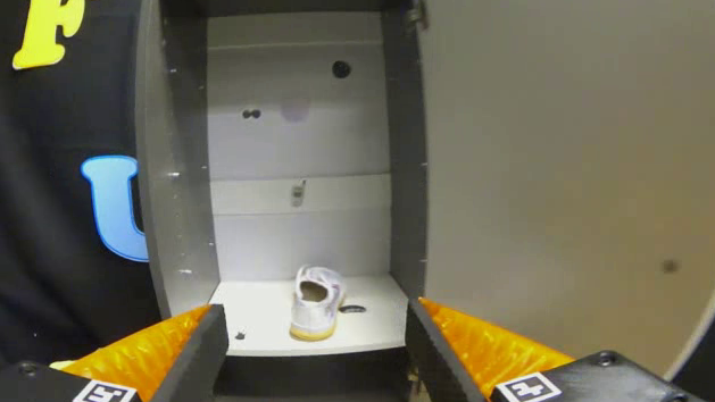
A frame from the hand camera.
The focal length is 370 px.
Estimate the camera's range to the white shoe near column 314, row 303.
Around 505 millimeters.
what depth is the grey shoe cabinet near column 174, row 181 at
Around 445 millimeters.
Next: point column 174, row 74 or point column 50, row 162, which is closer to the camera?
Point column 174, row 74.
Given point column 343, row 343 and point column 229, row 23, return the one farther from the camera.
Point column 229, row 23.
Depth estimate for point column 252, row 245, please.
Around 694 millimeters.
